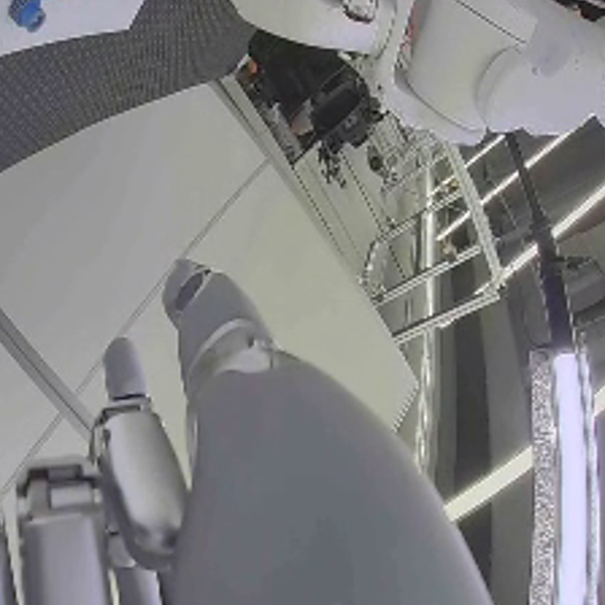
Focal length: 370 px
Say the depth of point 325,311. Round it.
139 centimetres

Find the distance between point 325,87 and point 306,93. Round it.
9 centimetres

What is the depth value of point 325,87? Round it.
177 centimetres

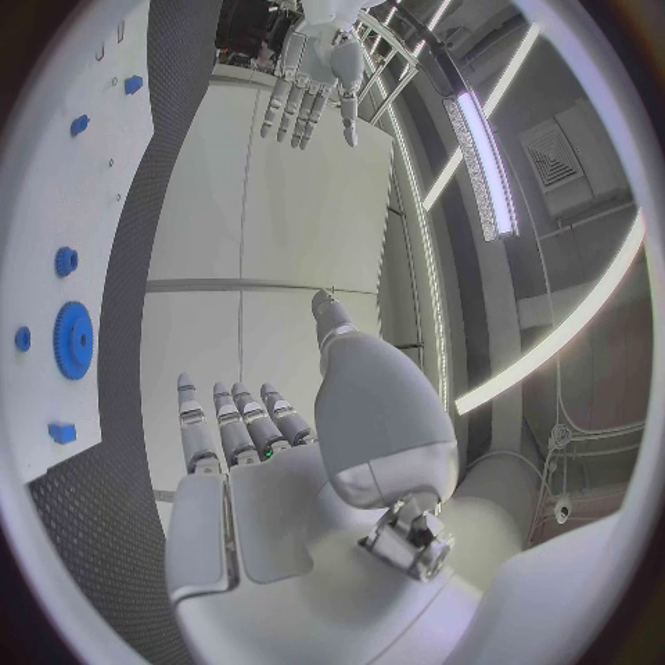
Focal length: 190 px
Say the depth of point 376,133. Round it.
105 centimetres

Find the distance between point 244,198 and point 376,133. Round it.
105 centimetres

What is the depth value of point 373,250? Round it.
100 centimetres

